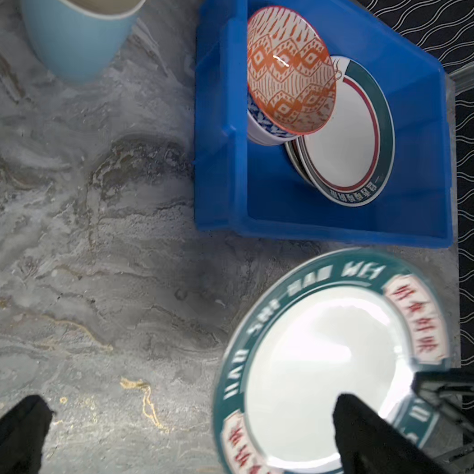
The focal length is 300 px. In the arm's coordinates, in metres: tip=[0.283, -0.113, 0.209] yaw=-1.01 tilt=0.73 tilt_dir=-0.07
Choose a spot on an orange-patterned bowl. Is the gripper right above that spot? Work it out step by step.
Orange-patterned bowl: pixel (291, 70)
Going straight down, the gripper lands at: (82, 322)
Error right in the picture ≈ 0.201 m
Error up in the picture ≈ 0.248 m
Picture right, in the arm's axes = (cos(yaw), sin(yaw)) = (cos(-1.01), sin(-1.01)) = (0.532, -0.847)
Picture up, in the arm's axes = (-sin(yaw), cos(yaw)) = (0.847, 0.532)
Move = error right * picture right + error up * picture up = 0.201 * (0.532, -0.847) + 0.248 * (0.847, 0.532) = (0.317, -0.038) m
Goal = tip + move = (0.283, -0.113) + (0.317, -0.038) = (0.600, -0.151) m
Distance to move = sqrt(0.317^2 + (-0.038)^2) = 0.319 m
Lined up (within 0.02 m)? 0.319 >= 0.02, so no
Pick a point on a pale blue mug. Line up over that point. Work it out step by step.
Pale blue mug: pixel (80, 20)
Going straight down, the gripper lands at: (82, 322)
Error right in the picture ≈ -0.023 m
Error up in the picture ≈ 0.188 m
Picture right, in the arm's axes = (cos(yaw), sin(yaw)) = (cos(-1.01), sin(-1.01)) = (0.532, -0.847)
Picture up, in the arm's axes = (-sin(yaw), cos(yaw)) = (0.847, 0.532)
Move = error right * picture right + error up * picture up = -0.023 * (0.532, -0.847) + 0.188 * (0.847, 0.532) = (0.147, 0.119) m
Goal = tip + move = (0.283, -0.113) + (0.147, 0.119) = (0.430, 0.006) m
Distance to move = sqrt(0.147^2 + 0.119^2) = 0.189 m
Lined up before the move (within 0.02 m)? 0.189 >= 0.02, so no
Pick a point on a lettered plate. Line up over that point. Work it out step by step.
Lettered plate: pixel (345, 328)
Going straight down, the gripper lands at: (82, 322)
Error right in the picture ≈ 0.156 m
Error up in the picture ≈ 0.004 m
Picture right, in the arm's axes = (cos(yaw), sin(yaw)) = (cos(-1.01), sin(-1.01)) = (0.532, -0.847)
Picture up, in the arm's axes = (-sin(yaw), cos(yaw)) = (0.847, 0.532)
Move = error right * picture right + error up * picture up = 0.156 * (0.532, -0.847) + 0.004 * (0.847, 0.532) = (0.086, -0.130) m
Goal = tip + move = (0.283, -0.113) + (0.086, -0.130) = (0.369, -0.243) m
Distance to move = sqrt(0.086^2 + (-0.130)^2) = 0.156 m
Lined up before the move (within 0.02 m)? 0.156 >= 0.02, so no
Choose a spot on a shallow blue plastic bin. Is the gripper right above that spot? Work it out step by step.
Shallow blue plastic bin: pixel (233, 177)
Going straight down, the gripper lands at: (82, 322)
Error right in the picture ≈ 0.096 m
Error up in the picture ≈ 0.111 m
Picture right, in the arm's axes = (cos(yaw), sin(yaw)) = (cos(-1.01), sin(-1.01)) = (0.532, -0.847)
Picture up, in the arm's axes = (-sin(yaw), cos(yaw)) = (0.847, 0.532)
Move = error right * picture right + error up * picture up = 0.096 * (0.532, -0.847) + 0.111 * (0.847, 0.532) = (0.145, -0.022) m
Goal = tip + move = (0.283, -0.113) + (0.145, -0.022) = (0.428, -0.135) m
Distance to move = sqrt(0.145^2 + (-0.022)^2) = 0.147 m
Lined up (within 0.02 m)? 0.147 >= 0.02, so no
